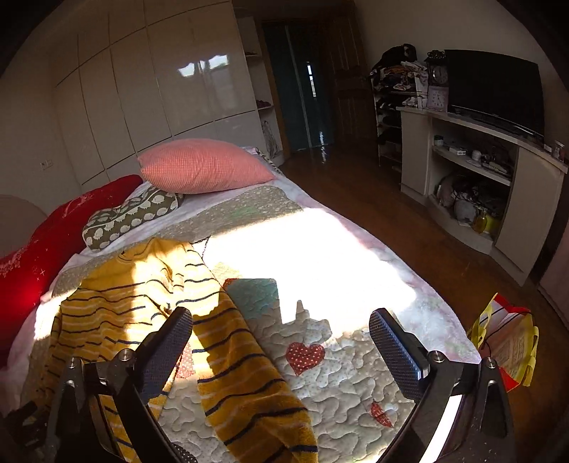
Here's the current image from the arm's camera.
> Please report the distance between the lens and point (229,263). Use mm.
About 390 mm.
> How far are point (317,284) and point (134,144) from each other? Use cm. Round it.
Around 222 cm, point to point.
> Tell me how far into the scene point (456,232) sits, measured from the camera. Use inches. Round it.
It's roughly 39 in from the lens.
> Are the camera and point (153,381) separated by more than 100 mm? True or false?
false
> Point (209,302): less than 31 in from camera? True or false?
true
